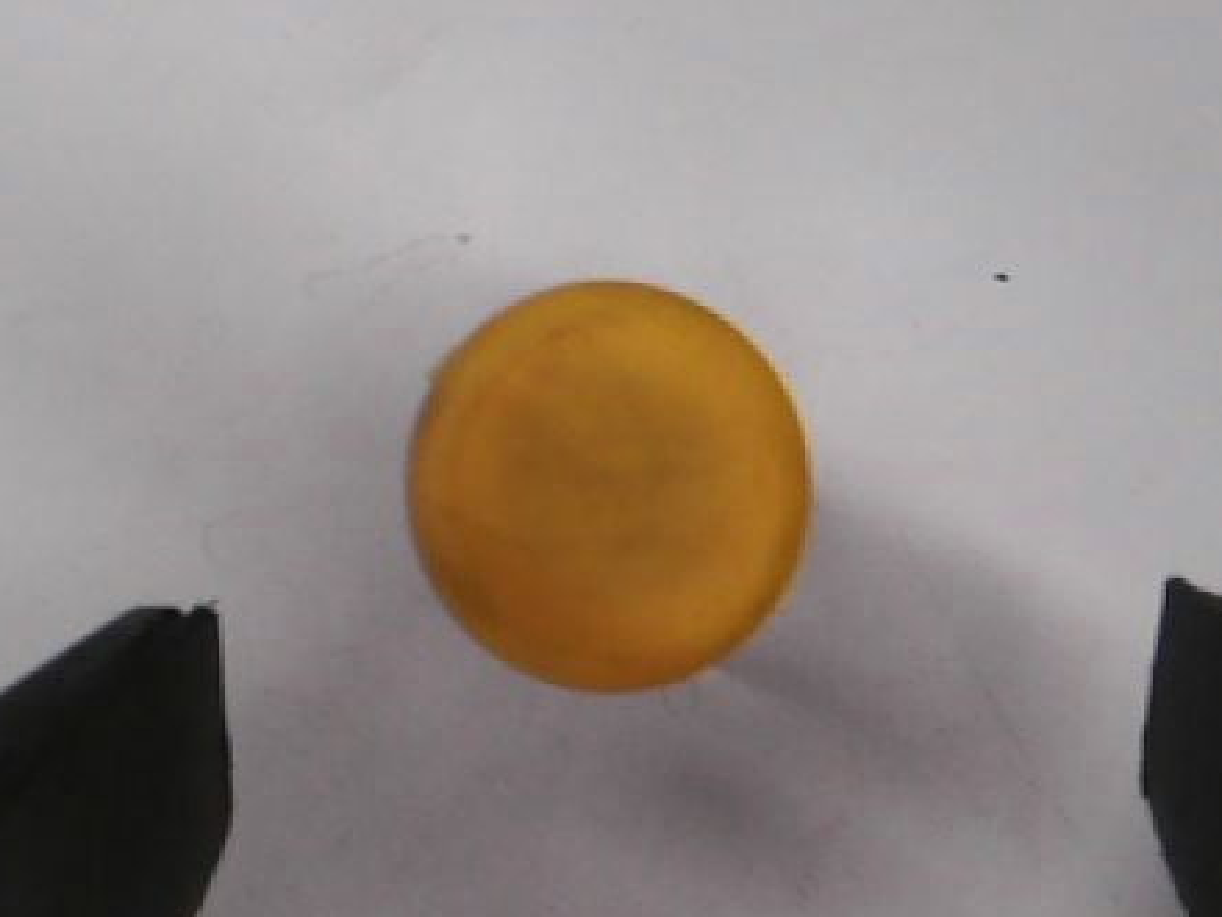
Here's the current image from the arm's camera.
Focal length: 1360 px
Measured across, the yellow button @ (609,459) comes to 3.8cm.
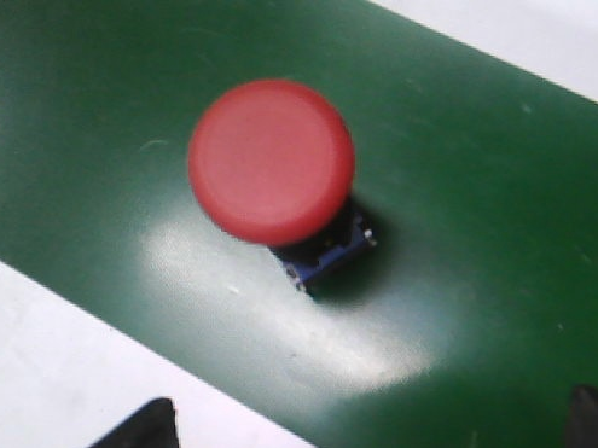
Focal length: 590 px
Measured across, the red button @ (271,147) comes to 3.7cm.
